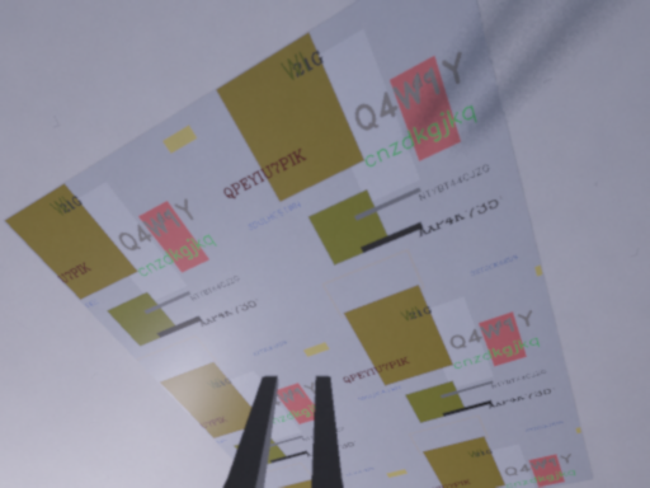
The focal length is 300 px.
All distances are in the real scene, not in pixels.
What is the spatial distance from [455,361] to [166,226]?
0.16 metres

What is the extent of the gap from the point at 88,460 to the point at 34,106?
23.3 centimetres

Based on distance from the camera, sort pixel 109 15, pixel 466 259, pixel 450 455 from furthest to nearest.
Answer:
1. pixel 450 455
2. pixel 466 259
3. pixel 109 15

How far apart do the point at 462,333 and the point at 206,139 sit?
0.15 meters

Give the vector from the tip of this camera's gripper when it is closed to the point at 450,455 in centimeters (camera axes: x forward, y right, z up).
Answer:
(8.6, 8.9, -8.7)

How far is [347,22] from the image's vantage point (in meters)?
0.10

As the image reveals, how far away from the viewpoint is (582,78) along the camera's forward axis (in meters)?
0.10

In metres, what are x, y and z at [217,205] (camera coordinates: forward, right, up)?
(0.129, -0.046, 0.017)

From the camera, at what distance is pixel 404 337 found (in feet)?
0.51

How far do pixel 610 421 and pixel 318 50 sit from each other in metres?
0.25

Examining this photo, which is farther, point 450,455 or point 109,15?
point 450,455

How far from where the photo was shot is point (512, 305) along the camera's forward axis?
144 millimetres

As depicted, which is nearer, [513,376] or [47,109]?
[47,109]

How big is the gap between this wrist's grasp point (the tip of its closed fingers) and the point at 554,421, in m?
0.17

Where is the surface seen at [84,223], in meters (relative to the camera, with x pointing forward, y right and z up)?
(0.136, -0.108, 0.009)

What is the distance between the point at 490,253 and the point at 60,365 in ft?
0.78

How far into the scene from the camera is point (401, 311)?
14.8 centimetres

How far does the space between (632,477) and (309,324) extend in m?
0.23

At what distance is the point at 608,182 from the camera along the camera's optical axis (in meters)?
0.12

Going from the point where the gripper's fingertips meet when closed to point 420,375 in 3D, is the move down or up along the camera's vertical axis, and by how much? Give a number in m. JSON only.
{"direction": "down", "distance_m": 0.024}

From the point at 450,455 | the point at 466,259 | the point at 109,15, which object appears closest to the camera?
the point at 109,15

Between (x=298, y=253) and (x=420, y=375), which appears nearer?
(x=298, y=253)

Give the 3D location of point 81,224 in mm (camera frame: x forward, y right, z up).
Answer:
(136, -110, 9)

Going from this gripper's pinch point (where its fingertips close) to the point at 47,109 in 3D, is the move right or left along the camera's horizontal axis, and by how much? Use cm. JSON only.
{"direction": "left", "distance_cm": 9.8}

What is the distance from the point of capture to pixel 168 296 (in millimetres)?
150

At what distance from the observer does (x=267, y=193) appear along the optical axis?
126 millimetres

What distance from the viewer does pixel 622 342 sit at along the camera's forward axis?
0.15m
